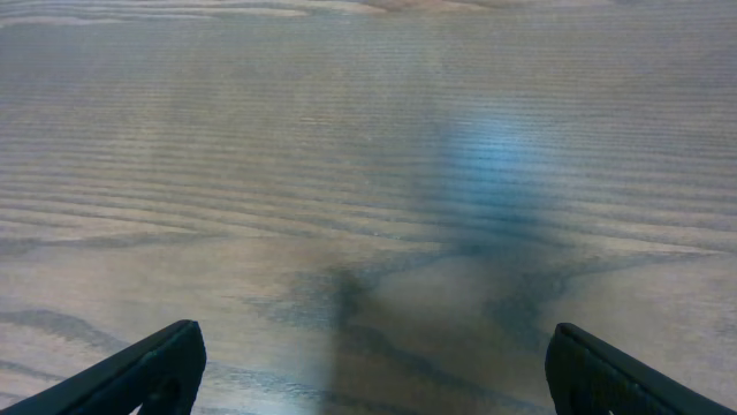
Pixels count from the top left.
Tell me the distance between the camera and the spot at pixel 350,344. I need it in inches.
6.9 inches

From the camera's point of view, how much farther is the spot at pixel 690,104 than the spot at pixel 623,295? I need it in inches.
1.6 inches

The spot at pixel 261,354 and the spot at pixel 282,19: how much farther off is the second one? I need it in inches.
3.9 inches

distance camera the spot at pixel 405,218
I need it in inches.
7.9 inches

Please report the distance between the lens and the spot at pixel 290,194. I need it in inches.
8.4 inches

